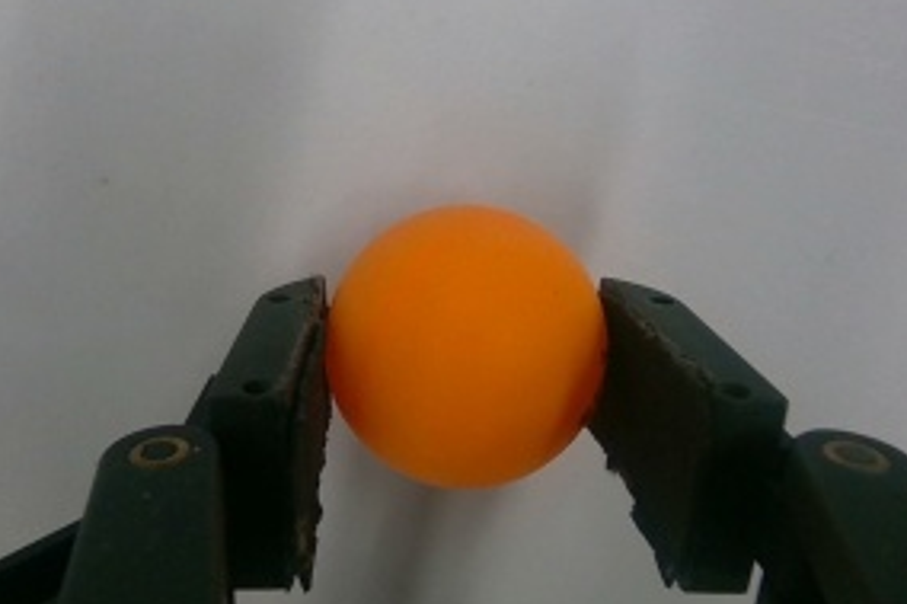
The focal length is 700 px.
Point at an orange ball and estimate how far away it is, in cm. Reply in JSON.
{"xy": [464, 321], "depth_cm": 7.6}
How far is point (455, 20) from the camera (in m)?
0.116
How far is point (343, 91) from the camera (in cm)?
11.8
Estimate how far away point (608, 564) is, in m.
0.134
